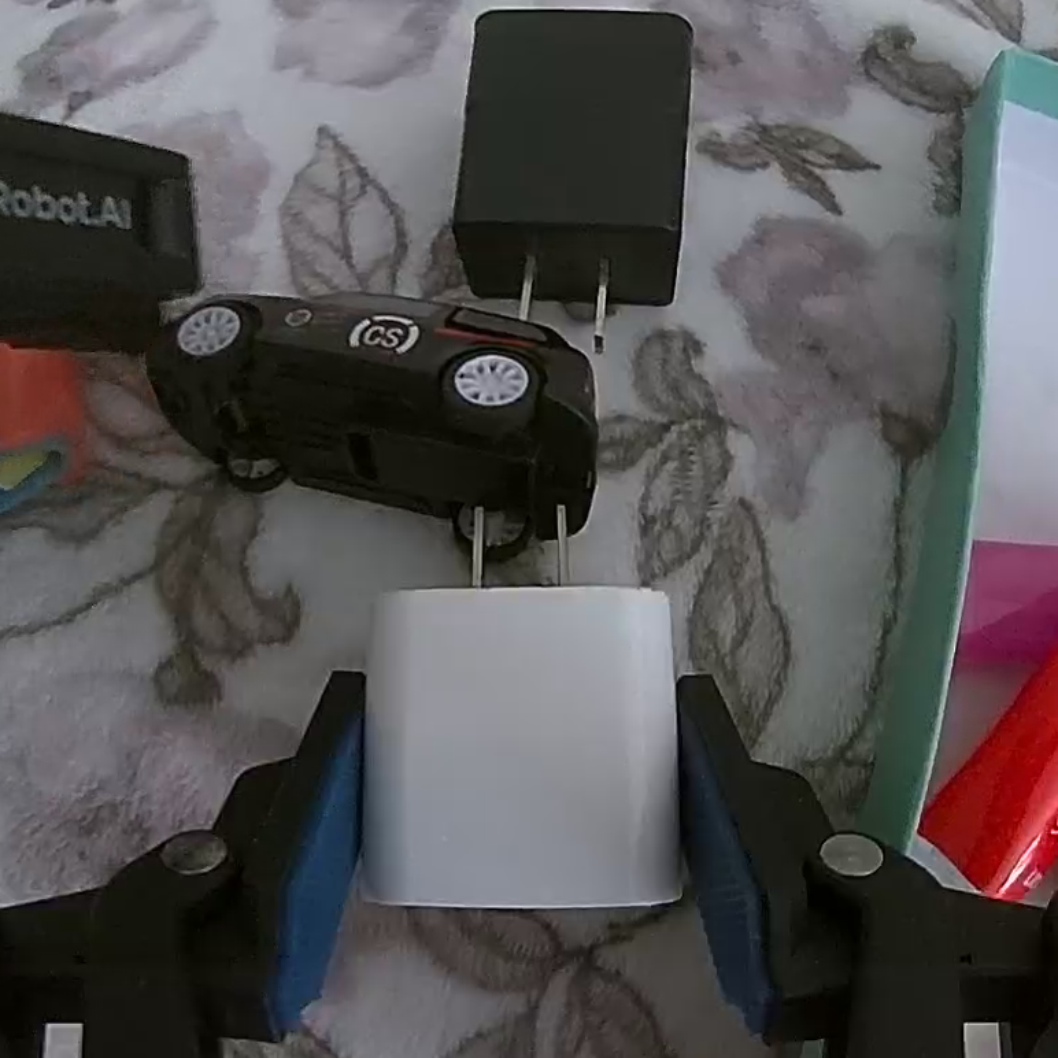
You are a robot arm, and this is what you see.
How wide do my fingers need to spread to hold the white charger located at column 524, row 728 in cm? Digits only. 4.0
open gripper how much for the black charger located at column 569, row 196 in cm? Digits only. 3.8
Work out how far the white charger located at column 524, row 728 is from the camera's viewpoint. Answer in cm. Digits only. 10.2
